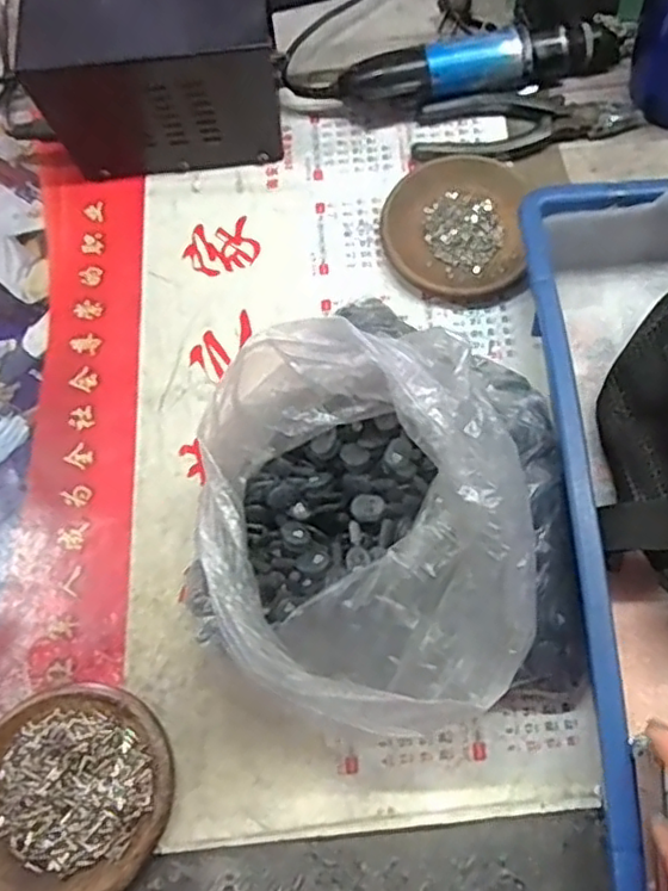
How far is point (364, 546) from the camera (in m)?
0.330
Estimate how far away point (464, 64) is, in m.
0.529
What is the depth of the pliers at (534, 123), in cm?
54.8
